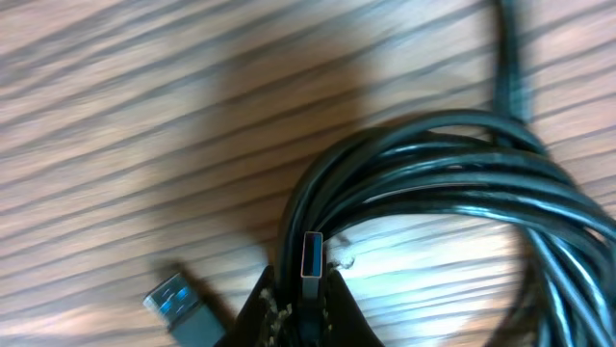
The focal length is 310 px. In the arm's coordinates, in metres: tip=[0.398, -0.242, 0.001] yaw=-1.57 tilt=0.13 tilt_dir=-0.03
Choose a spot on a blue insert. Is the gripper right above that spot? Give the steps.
Blue insert: at (313, 259)
Spot straight below the gripper: (306, 285)
Offset right in the picture ≈ 0.002 m
Offset up in the picture ≈ 0.019 m
Picture right, in the arm's axes = (cos(yaw), sin(yaw)) = (cos(-1.57), sin(-1.57)) = (0.001, -1.000)
Picture up, in the arm's axes = (-sin(yaw), cos(yaw)) = (1.000, 0.001)
Move = offset right × picture right + offset up × picture up = 0.002 × (0.001, -1.000) + 0.019 × (1.000, 0.001) = (0.019, -0.002) m
Target = tip + move = (0.398, -0.242) + (0.019, -0.002) = (0.417, -0.244) m
Distance to move = √(0.019² + (-0.002)²) = 0.019 m
Lined up (within 0.02 m)? 0.019 < 0.02, so yes
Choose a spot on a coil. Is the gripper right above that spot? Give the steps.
Coil: at (433, 178)
Spot straight below the gripper: (306, 285)
Offset right in the picture ≈ 0.034 m
Offset up in the picture ≈ 0.035 m
Picture right, in the arm's axes = (cos(yaw), sin(yaw)) = (cos(-1.57), sin(-1.57)) = (0.001, -1.000)
Picture up, in the arm's axes = (-sin(yaw), cos(yaw)) = (1.000, 0.001)
Move = offset right × picture right + offset up × picture up = 0.034 × (0.001, -1.000) + 0.035 × (1.000, 0.001) = (0.035, -0.034) m
Target = tip + move = (0.398, -0.242) + (0.035, -0.034) = (0.433, -0.276) m
Distance to move = √(0.035² + (-0.034)²) = 0.049 m
Lined up (within 0.02 m)? 0.049 ≥ 0.02, so no
